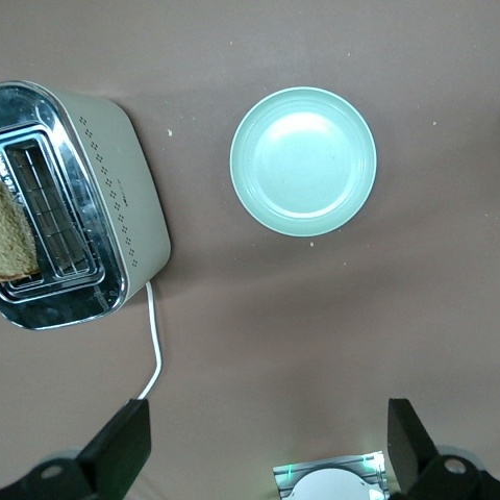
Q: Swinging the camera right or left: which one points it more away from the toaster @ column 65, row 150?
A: right
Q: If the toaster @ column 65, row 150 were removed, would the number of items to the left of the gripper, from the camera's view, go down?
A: yes
